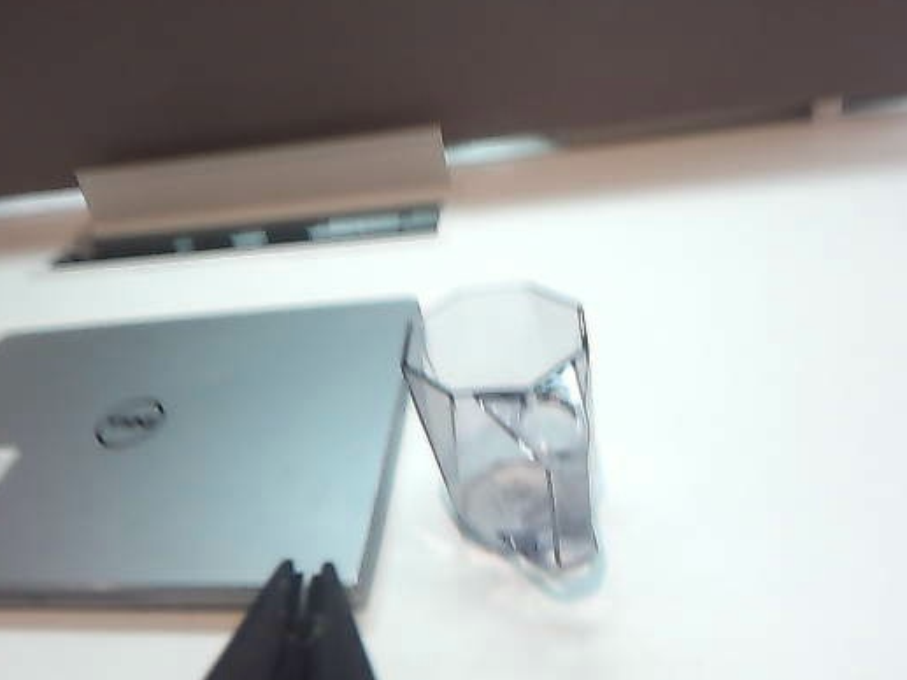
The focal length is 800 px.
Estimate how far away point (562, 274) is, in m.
0.555
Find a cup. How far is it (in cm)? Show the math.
Position in the image: (497, 358)
Endpoints: (491, 288), (506, 552)
Size in the image = sqrt((506 - 491)**2 + (552 - 288)**2) = 264 px
True size ~ 11.9 cm
Depth = focal length * true size / size in the image = 800 * 11.9 / 264 = 36.1 cm
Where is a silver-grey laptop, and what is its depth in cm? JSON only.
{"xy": [141, 463], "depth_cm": 44.1}
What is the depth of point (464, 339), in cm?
37.7
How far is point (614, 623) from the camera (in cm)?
32.5
